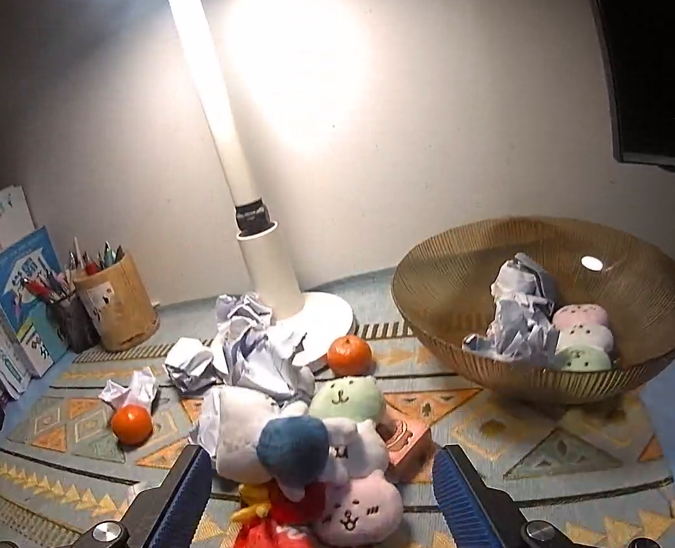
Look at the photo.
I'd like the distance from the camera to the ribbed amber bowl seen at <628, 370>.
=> Looks like 0.172 m.
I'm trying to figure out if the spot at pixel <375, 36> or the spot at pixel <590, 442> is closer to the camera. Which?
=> Should be the spot at pixel <590, 442>.
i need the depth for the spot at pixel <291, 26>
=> 0.368 m from the camera.
